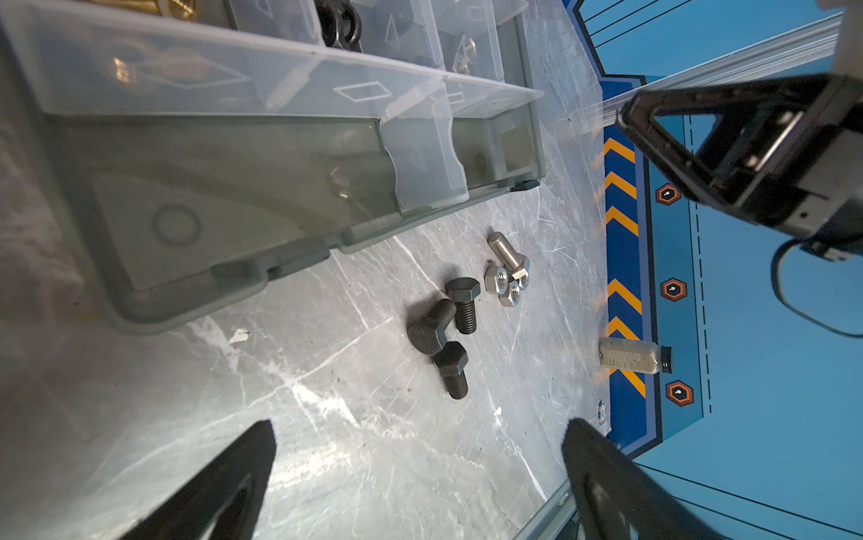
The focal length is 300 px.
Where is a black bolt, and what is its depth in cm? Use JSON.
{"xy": [463, 289], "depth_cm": 23.3}
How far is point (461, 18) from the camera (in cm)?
21.5
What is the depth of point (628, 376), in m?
0.67
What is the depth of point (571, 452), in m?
0.10
